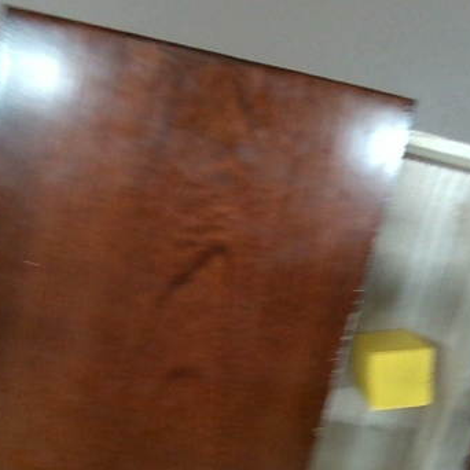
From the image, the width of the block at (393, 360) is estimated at 6.4 centimeters.
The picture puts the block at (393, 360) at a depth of 41.7 centimeters.
